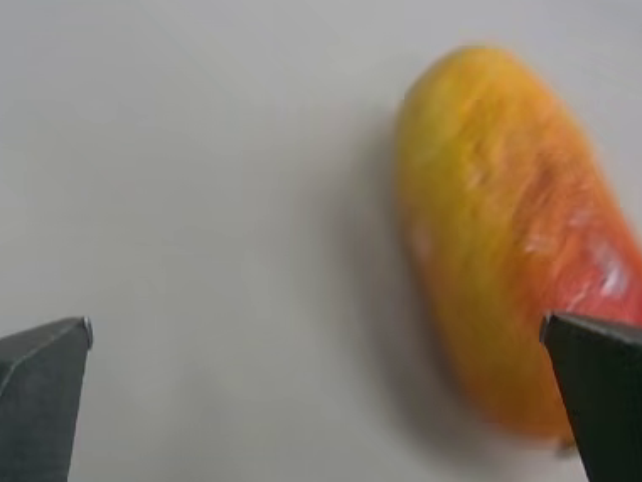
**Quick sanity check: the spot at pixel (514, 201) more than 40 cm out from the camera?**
no

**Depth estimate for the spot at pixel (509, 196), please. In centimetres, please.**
Looks like 15.3 cm.

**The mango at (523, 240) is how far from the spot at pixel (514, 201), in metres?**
~0.010 m

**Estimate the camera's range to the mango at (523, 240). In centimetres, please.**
Looks like 14.7 cm.

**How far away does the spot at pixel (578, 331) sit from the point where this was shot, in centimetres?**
9.5 cm.

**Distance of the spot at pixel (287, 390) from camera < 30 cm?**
yes

